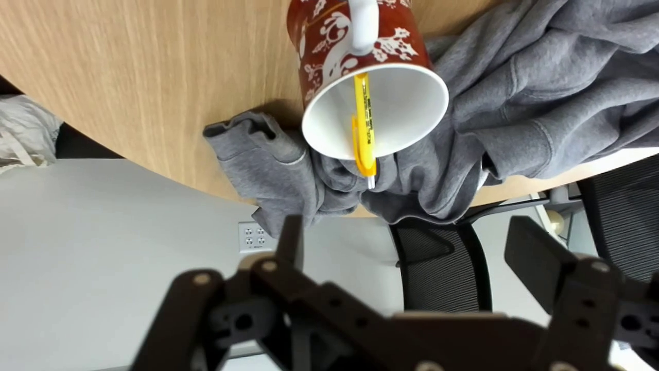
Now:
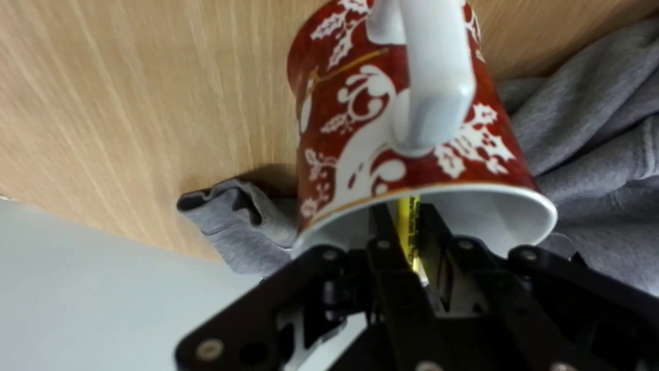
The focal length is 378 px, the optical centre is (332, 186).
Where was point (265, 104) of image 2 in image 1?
[281, 49]
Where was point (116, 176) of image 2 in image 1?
[161, 107]
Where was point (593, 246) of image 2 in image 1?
[488, 136]
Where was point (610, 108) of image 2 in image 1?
[494, 50]
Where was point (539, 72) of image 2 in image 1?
[457, 32]
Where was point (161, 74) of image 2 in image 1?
[217, 24]
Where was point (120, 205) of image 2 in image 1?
[155, 136]
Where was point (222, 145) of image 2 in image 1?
[246, 81]
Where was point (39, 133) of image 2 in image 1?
[117, 68]
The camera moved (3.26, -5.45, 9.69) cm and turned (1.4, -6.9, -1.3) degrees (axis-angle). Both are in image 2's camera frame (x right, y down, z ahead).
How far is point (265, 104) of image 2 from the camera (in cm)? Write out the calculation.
Same point in image 1: (281, 49)
Lens distortion: small
With the camera's turn undone = (281, 49) rotated by (-1.4, 6.9, 1.3) degrees = (330, 60)
Parallax in x = 330 - 265 = 65 px
Pixels from centre = 330 - 332 = -2 px
Depth = (focal length * move right - pixels from centre * move ahead) / parallax = (378 * 3.26 - (-2) * 9.69) / 65 = (1232.28 - (-19.38)) / 65 = 1251.66 / 65 = 19.3 cm
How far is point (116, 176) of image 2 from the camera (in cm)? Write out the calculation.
Same point in image 1: (161, 107)
Lens distortion: small
With the camera's turn undone = (161, 107) rotated by (-1.4, 6.9, 1.3) degrees = (216, 117)
Parallax in x = 216 - 116 = 100 px
Pixels from centre = 216 - 332 = -116 px
Depth = (focal length * move right - pixels from centre * move ahead) / parallax = (378 * 3.26 - (-116) * 9.69) / 100 = (1232.28 - (-1124.04)) / 100 = 2356.32 / 100 = 23.6 cm
